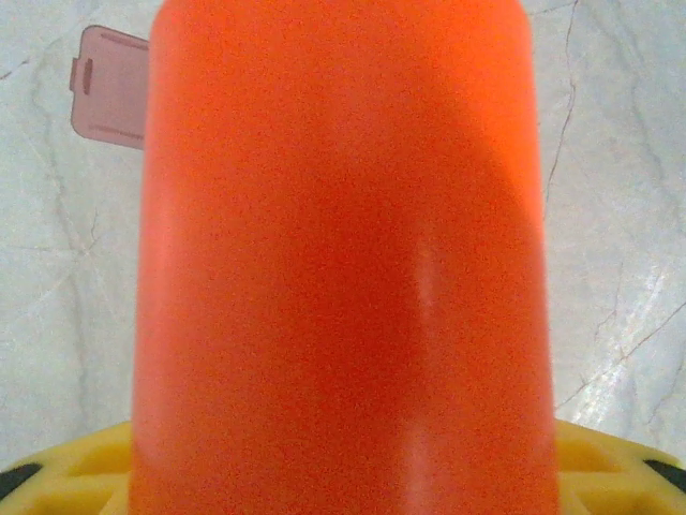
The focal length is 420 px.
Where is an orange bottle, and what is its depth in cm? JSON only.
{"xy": [341, 353], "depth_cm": 4.8}
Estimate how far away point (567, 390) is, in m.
0.132
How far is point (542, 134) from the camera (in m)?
0.133
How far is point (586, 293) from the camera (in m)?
0.132
